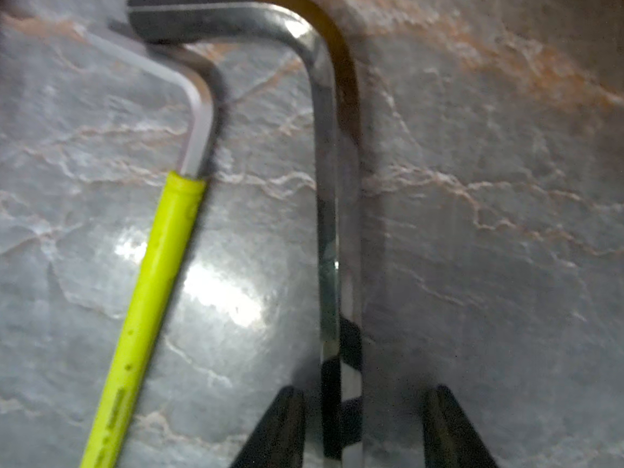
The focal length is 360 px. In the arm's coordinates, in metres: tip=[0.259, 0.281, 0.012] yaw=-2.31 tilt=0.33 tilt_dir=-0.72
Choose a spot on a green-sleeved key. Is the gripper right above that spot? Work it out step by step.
Green-sleeved key: pixel (152, 315)
Going straight down, the gripper lands at: (360, 412)
Error right in the image ≈ -0.051 m
Error up in the image ≈ 0.026 m
Image right, in the arm's axes = (cos(yaw), sin(yaw)) = (cos(-2.31), sin(-2.31)) = (-0.674, -0.739)
Image up, in the arm's axes = (-sin(yaw), cos(yaw)) = (0.739, -0.674)
Move = error right × image right + error up × image up = -0.051 × (-0.674, -0.739) + 0.026 × (0.739, -0.674) = (0.054, 0.020) m
Goal = tip + move = (0.259, 0.281) + (0.054, 0.020) = (0.313, 0.301) m
Length of the move = √(0.054² + 0.020²) = 0.058 m
Lined up (within 0.02 m)? 0.058 ≥ 0.02, so no
